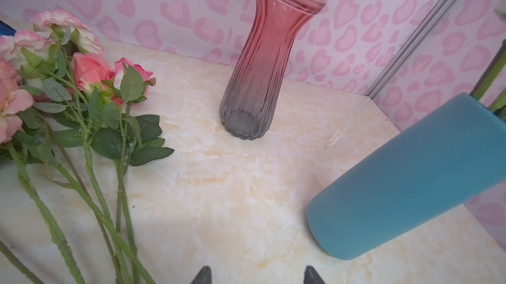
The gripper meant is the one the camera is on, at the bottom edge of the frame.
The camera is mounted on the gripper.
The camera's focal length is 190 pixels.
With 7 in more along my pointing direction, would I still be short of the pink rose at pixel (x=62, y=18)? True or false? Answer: True.
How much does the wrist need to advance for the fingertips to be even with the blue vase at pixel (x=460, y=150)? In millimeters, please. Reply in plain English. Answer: Depth-wise, along the approach, the blue vase at pixel (x=460, y=150) lies in front of the fingers by 78 mm.
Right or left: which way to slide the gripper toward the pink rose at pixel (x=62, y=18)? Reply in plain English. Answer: For alignment with the pink rose at pixel (x=62, y=18), the direction of travel is left.
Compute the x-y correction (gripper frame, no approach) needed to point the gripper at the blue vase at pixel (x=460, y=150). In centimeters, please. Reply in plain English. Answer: The in-plane displacement from the gripper axis to the blue vase at pixel (x=460, y=150) amounts to 16.4 cm right and 3.2 cm up.
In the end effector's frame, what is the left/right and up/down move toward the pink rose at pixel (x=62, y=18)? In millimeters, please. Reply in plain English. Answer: To line the gripper up with the pink rose at pixel (x=62, y=18) in its own frame, it should move 280 mm left and 148 mm up.
